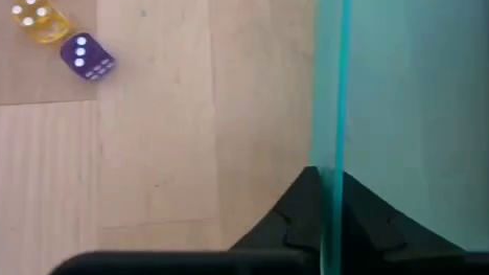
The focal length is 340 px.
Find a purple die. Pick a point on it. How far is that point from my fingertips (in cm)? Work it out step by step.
Where the fingertips would meet: at (320, 181), depth ≈ 10.9 cm
Purple die: at (85, 56), depth ≈ 12.9 cm
Forward = object depth - fingertip depth = 12.9 - 10.9 = 2.0 cm
Right of the fingertips ≈ -8.8 cm
Down from the fingertips ≈ -4.4 cm
Distance = √(forward² + right² + down²) = √(2.0² + (-8.8)² + (-4.4)²) = 10.0 cm
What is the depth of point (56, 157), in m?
0.134
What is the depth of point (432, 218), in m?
0.153
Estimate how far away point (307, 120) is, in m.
0.152
